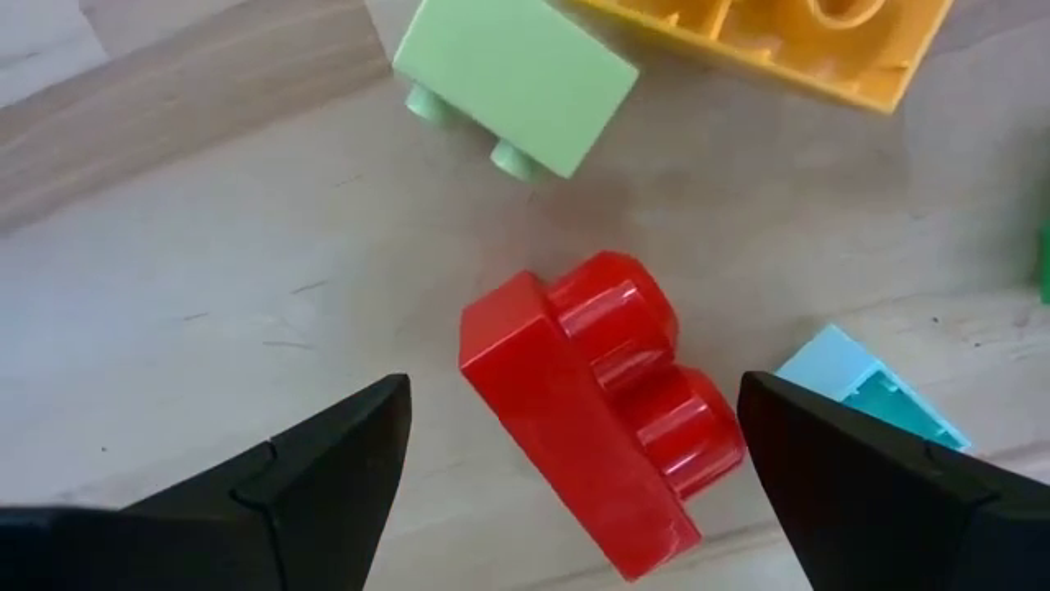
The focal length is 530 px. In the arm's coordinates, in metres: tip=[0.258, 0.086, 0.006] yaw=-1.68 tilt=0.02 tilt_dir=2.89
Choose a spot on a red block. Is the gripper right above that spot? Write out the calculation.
Red block: at (594, 409)
Going straight down, the gripper lands at: (578, 392)
Offset right in the picture ≈ 0.002 m
Offset up in the picture ≈ 0.003 m
Picture right, in the arm's axes = (cos(yaw), sin(yaw)) = (cos(-1.68), sin(-1.68)) = (-0.109, -0.994)
Picture up, in the arm's axes = (-sin(yaw), cos(yaw)) = (0.994, -0.109)
Move = offset right × picture right + offset up × picture up = 0.002 × (-0.109, -0.994) + 0.003 × (0.994, -0.109) = (0.003, -0.002) m
Goal = tip + move = (0.258, 0.086) + (0.003, -0.002) = (0.261, 0.084) m
Distance to move = √(0.003² + (-0.002)²) = 0.004 m
Lined up (within 0.02 m)? 0.004 < 0.02, so yes
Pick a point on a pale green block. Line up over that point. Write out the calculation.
Pale green block: at (512, 74)
Going straight down, the gripper lands at: (578, 392)
Offset right in the picture ≈ -0.013 m
Offset up in the picture ≈ 0.060 m
Picture right, in the arm's axes = (cos(yaw), sin(yaw)) = (cos(-1.68), sin(-1.68)) = (-0.109, -0.994)
Picture up, in the arm's axes = (-sin(yaw), cos(yaw)) = (0.994, -0.109)
Move = offset right × picture right + offset up × picture up = -0.013 × (-0.109, -0.994) + 0.060 × (0.994, -0.109) = (0.061, 0.006) m
Goal = tip + move = (0.258, 0.086) + (0.061, 0.006) = (0.319, 0.092) m
Distance to move = √(0.061² + 0.006²) = 0.061 m
Lined up to begin with (within 0.02 m)? 0.061 ≥ 0.02, so no
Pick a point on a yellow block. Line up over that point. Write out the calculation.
Yellow block: at (788, 38)
Going straight down, the gripper lands at: (578, 392)
Offset right in the picture ≈ 0.033 m
Offset up in the picture ≈ 0.066 m
Picture right, in the arm's axes = (cos(yaw), sin(yaw)) = (cos(-1.68), sin(-1.68)) = (-0.109, -0.994)
Picture up, in the arm's axes = (-sin(yaw), cos(yaw)) = (0.994, -0.109)
Move = offset right × picture right + offset up × picture up = 0.033 × (-0.109, -0.994) + 0.066 × (0.994, -0.109) = (0.062, -0.040) m
Goal = tip + move = (0.258, 0.086) + (0.062, -0.040) = (0.320, 0.046) m
Distance to move = √(0.062² + (-0.040)²) = 0.074 m
Lined up to begin with (within 0.02 m)? 0.074 ≥ 0.02, so no
